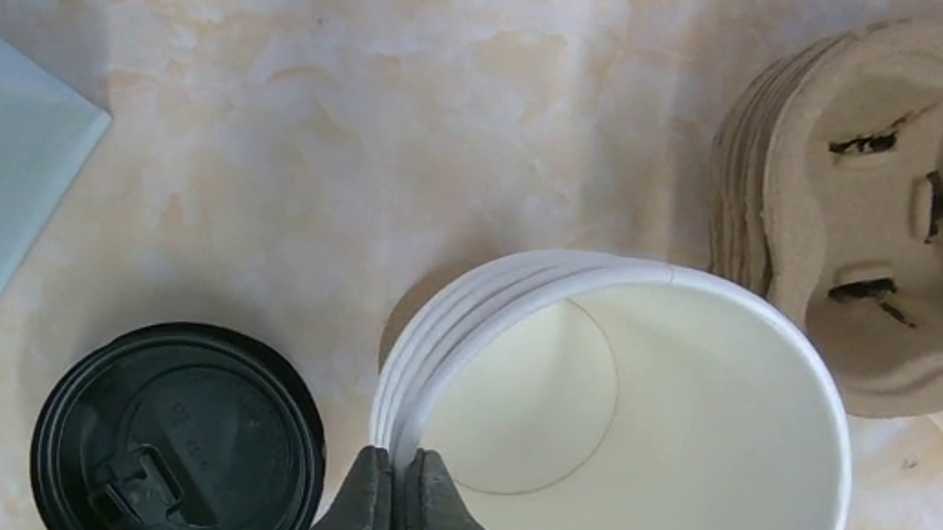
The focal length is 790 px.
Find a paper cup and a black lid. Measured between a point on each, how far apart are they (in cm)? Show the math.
Paper cup: at (618, 395), depth ≈ 21.2 cm
Black lid: at (176, 468), depth ≈ 26.7 cm
Difference across the image ≈ 13.7 cm
Depth difference = 26.7 − 21.2 = 5.5 cm
Total distance = √(difference across the image² + depth difference²) = √(13.7² + 5.5²) = 14.8 cm
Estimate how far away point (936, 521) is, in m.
0.313
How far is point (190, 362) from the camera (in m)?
0.258
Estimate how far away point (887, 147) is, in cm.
24.4
